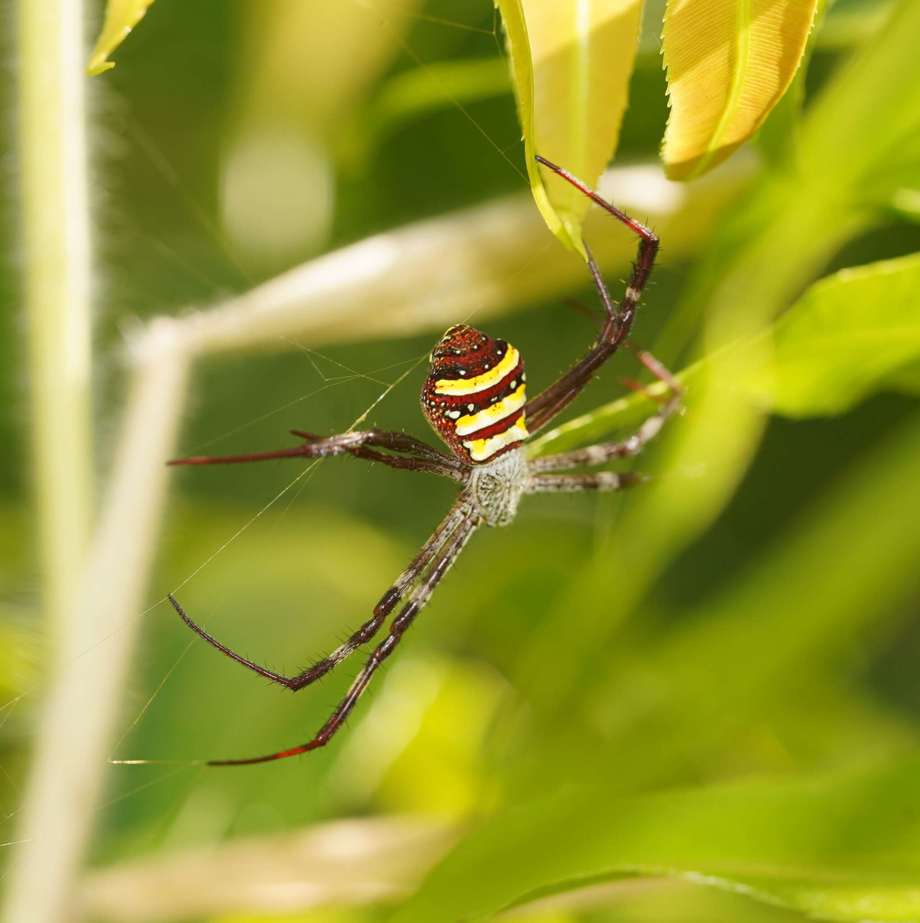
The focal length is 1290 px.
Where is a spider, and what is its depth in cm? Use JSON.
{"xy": [473, 462], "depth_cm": 9.5}
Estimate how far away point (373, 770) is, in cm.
10.5
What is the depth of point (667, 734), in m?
0.09
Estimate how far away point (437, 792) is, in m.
0.10
